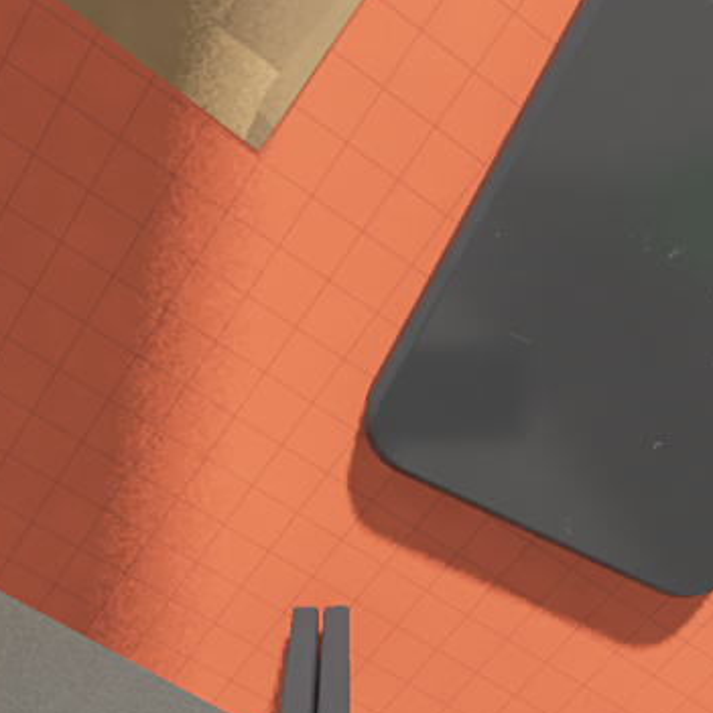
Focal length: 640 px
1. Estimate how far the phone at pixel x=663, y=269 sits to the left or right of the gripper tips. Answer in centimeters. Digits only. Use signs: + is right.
5.4
